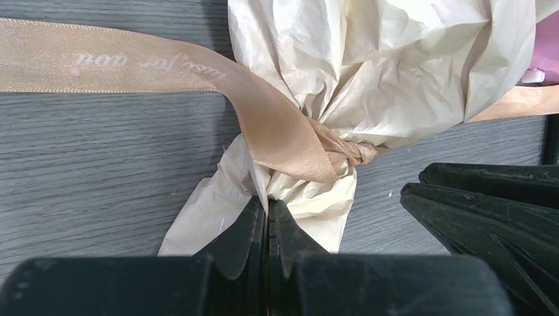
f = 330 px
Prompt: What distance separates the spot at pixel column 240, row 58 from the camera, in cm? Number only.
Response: 13.3

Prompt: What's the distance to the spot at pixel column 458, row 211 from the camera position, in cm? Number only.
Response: 12.3

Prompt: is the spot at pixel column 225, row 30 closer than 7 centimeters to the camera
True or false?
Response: false

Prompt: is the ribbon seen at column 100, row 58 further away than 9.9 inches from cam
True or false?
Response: false

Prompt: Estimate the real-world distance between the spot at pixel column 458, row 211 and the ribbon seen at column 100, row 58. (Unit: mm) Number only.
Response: 152

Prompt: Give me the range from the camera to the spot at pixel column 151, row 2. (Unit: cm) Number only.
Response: 13.7

